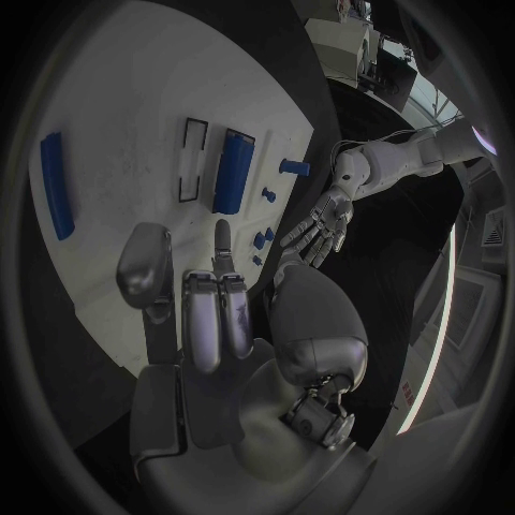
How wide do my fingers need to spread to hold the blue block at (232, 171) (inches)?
1.1 inches
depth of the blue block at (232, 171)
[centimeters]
12.1 centimeters
